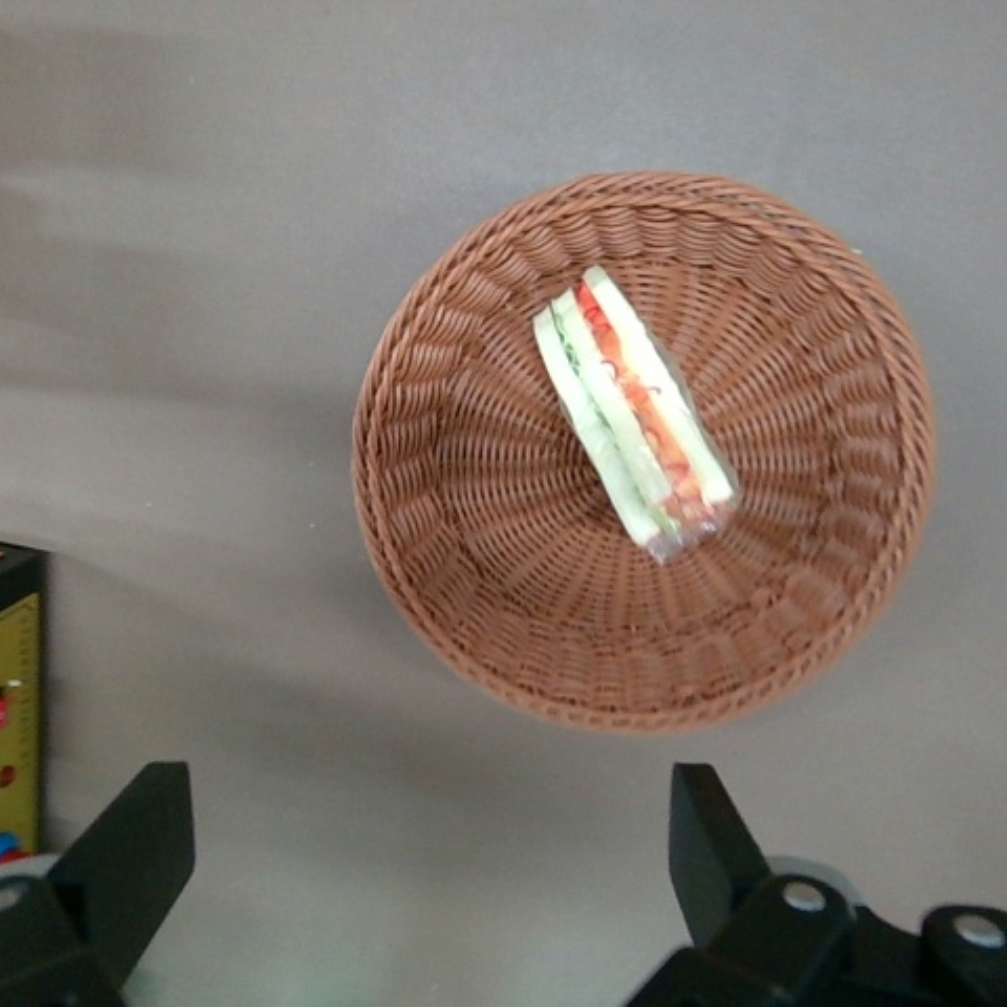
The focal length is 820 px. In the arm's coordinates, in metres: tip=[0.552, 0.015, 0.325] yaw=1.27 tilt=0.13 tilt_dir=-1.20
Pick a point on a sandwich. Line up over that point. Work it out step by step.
Sandwich: pixel (630, 414)
Going straight down, the gripper lands at: (530, 472)
Gap right in the picture ≈ 0.050 m
Gap up in the picture ≈ 0.044 m
Picture right, in the arm's axes = (cos(yaw), sin(yaw)) = (cos(1.27), sin(1.27)) = (0.296, 0.955)
Picture up, in the arm's axes = (-sin(yaw), cos(yaw)) = (-0.955, 0.296)
Move = gap right * picture right + gap up * picture up = 0.050 * (0.296, 0.955) + 0.044 * (-0.955, 0.296) = (-0.027, 0.061) m
Target = tip + move = (0.552, 0.015) + (-0.027, 0.061) = (0.525, 0.076) m
Distance to move = sqrt((-0.027)^2 + 0.061^2) = 0.067 m
Lined up before the move (within 0.02 m)? 0.067 >= 0.02, so no
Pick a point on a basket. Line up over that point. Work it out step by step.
Basket: pixel (452, 548)
Going straight down, the gripper lands at: (530, 472)
Gap right in the picture ≈ -0.045 m
Gap up in the picture ≈ -0.046 m
Picture right, in the arm's axes = (cos(yaw), sin(yaw)) = (cos(1.27), sin(1.27)) = (0.296, 0.955)
Picture up, in the arm's axes = (-sin(yaw), cos(yaw)) = (-0.955, 0.296)
Move = gap right * picture right + gap up * picture up = -0.045 * (0.296, 0.955) + (-0.046) * (-0.955, 0.296) = (0.031, -0.057) m
Target = tip + move = (0.552, 0.015) + (0.031, -0.057) = (0.583, -0.042) m
Distance to move = sqrt(0.031^2 + (-0.057)^2) = 0.065 m
Lined up before the move (within 0.02 m)? 0.065 >= 0.02, so no
